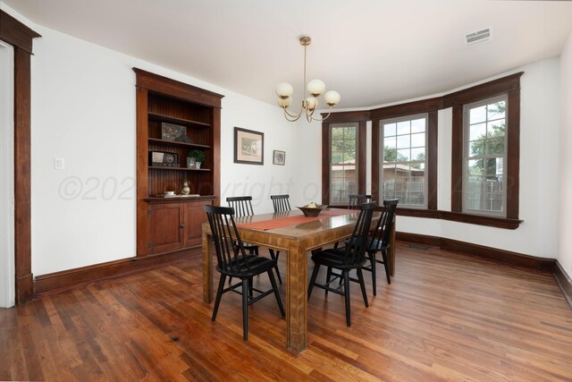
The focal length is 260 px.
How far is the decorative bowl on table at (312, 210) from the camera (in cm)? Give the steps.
Endpoints: (302, 213), (326, 206)
True span ≈ 26.7 cm
Span in pixels = √((326 − 302)² + (213 − 206)²) = 25 px
Distance from the camera = focal length × true span / span in pixels = 260 × 26.7 / 25 = 277.7 cm
